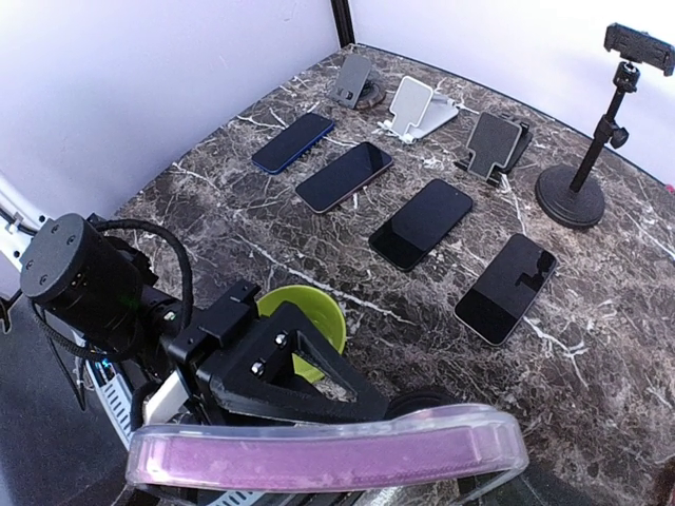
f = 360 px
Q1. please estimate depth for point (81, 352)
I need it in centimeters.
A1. 20.6 centimeters.

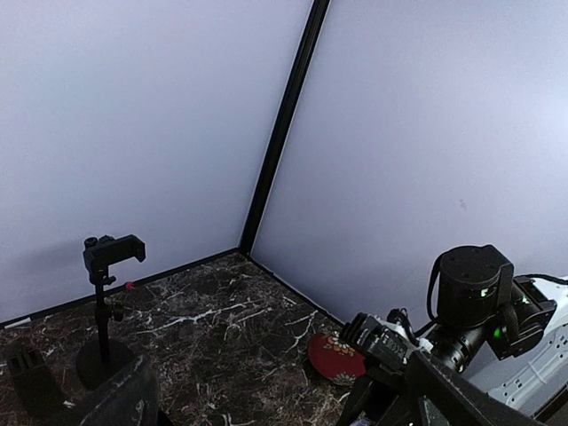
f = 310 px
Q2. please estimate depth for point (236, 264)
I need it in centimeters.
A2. 83.5 centimeters.

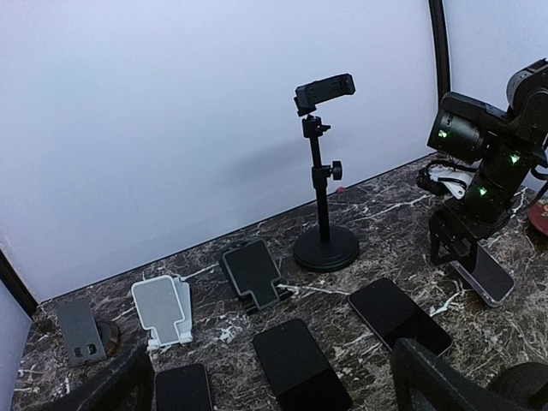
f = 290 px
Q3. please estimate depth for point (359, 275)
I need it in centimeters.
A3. 42.2 centimeters.

